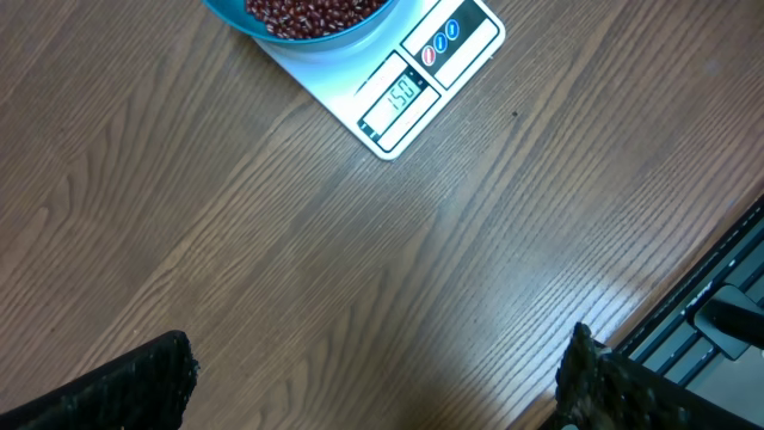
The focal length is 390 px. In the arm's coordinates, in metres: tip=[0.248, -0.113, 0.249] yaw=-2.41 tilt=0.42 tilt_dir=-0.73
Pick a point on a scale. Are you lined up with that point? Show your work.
Scale: at (386, 81)
Spot straight below the gripper: (396, 243)
Gap right in the picture ≈ -0.010 m
Gap up in the picture ≈ 0.140 m
Picture right, in the arm's axes = (cos(yaw), sin(yaw)) = (cos(-2.41), sin(-2.41)) = (-0.744, -0.668)
Picture up, in the arm's axes = (-sin(yaw), cos(yaw)) = (0.668, -0.744)
Move = gap right × picture right + gap up × picture up = -0.010 × (-0.744, -0.668) + 0.140 × (0.668, -0.744) = (0.101, -0.097) m
New position = tip + move = (0.248, -0.113) + (0.101, -0.097) = (0.349, -0.210) m
Distance to move = √(0.101² + (-0.097)²) = 0.140 m
Lined up (within 0.02 m)? 0.140 ≥ 0.02, so no
